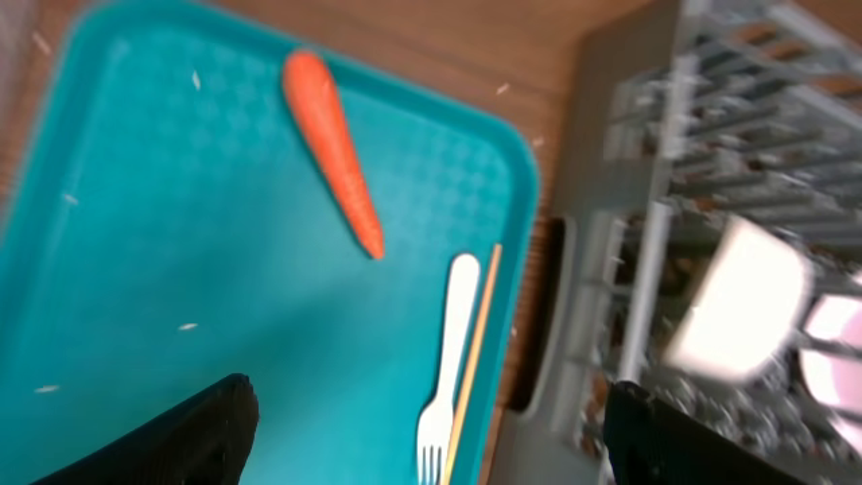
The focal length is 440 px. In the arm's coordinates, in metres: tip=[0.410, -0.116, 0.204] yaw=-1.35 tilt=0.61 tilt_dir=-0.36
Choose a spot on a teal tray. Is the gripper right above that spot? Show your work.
Teal tray: at (178, 229)
Where the gripper would land: (318, 306)
Gap right in the picture: about -0.084 m
Gap up in the picture: about 0.047 m
Picture right, in the arm's axes = (cos(yaw), sin(yaw)) = (cos(-1.35), sin(-1.35)) = (0.219, -0.976)
Picture up, in the arm's axes = (-sin(yaw), cos(yaw)) = (0.976, 0.219)
Move = gap right * picture right + gap up * picture up = -0.084 * (0.219, -0.976) + 0.047 * (0.976, 0.219) = (0.027, 0.092) m
Goal = tip + move = (0.410, -0.116) + (0.027, 0.092) = (0.437, -0.024) m
Distance to move = sqrt(0.027^2 + 0.092^2) = 0.096 m
Lined up (within 0.02 m)? 0.096 >= 0.02, so no
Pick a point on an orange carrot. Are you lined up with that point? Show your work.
Orange carrot: at (306, 80)
Where the gripper would land: (318, 306)
Gap right in the picture: about -0.014 m
Gap up in the picture: about 0.136 m
Picture right, in the arm's axes = (cos(yaw), sin(yaw)) = (cos(-1.35), sin(-1.35)) = (0.219, -0.976)
Picture up, in the arm's axes = (-sin(yaw), cos(yaw)) = (0.976, 0.219)
Move = gap right * picture right + gap up * picture up = -0.014 * (0.219, -0.976) + 0.136 * (0.976, 0.219) = (0.130, 0.043) m
Goal = tip + move = (0.410, -0.116) + (0.130, 0.043) = (0.540, -0.073) m
Distance to move = sqrt(0.130^2 + 0.043^2) = 0.137 m
Lined up (within 0.02 m)? 0.137 >= 0.02, so no
